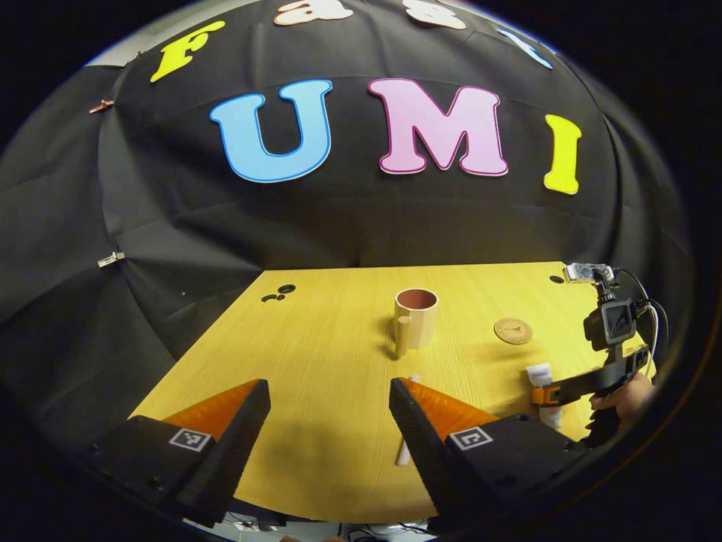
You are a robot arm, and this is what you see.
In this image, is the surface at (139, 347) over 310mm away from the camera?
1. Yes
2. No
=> 1.
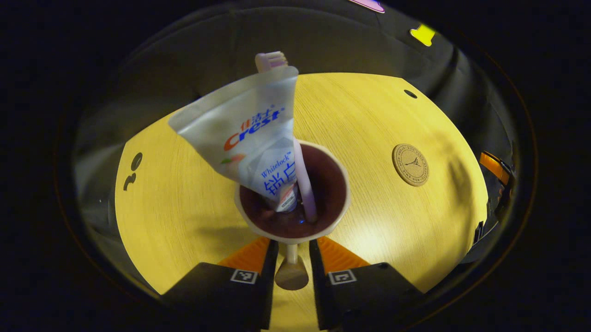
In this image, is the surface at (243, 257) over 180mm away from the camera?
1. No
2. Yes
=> 1.
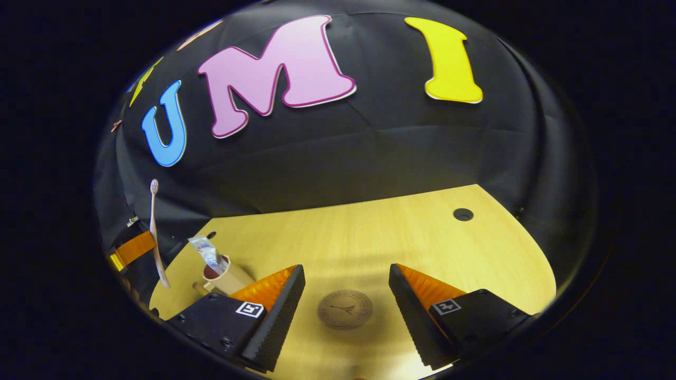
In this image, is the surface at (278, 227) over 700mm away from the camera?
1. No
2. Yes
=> 1.
